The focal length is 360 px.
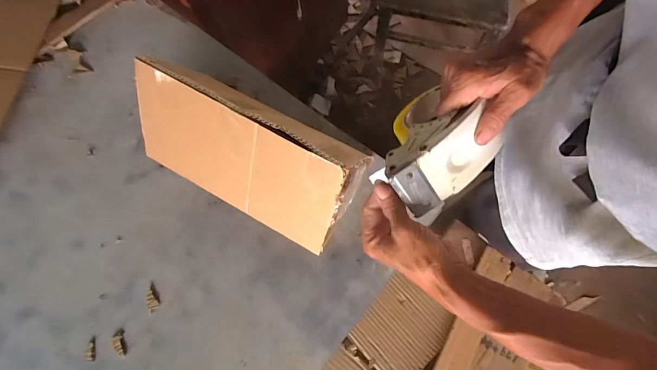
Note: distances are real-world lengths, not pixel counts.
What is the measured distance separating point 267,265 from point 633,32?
538mm

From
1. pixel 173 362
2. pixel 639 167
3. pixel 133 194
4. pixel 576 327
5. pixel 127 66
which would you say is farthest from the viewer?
pixel 127 66

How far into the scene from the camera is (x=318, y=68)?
60.59 inches

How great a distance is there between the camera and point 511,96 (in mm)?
351

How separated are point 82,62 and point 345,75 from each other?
1023 mm

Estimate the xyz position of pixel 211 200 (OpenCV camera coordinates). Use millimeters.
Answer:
(-207, 27, 644)

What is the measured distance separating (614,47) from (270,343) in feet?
1.889

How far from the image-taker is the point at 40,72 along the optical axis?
0.742 metres

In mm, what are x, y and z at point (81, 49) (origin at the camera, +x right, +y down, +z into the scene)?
(-514, -282, 759)

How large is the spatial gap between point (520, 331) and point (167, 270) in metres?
0.524

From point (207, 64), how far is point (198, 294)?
0.449 metres

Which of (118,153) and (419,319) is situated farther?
(118,153)

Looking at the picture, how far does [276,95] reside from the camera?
2.312ft

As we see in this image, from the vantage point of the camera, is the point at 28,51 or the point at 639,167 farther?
the point at 28,51

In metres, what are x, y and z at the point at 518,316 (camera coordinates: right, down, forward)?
(0.178, 0.123, 0.342)

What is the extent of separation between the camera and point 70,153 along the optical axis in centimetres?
68.9

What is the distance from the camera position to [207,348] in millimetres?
561

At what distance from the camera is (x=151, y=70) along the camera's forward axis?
531 millimetres

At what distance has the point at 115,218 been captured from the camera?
0.640 m

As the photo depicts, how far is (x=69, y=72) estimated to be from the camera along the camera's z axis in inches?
29.08

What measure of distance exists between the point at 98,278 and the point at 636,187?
0.714 meters

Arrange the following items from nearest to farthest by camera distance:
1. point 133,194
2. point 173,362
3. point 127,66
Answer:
point 173,362 < point 133,194 < point 127,66

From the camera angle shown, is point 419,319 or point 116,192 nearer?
point 419,319
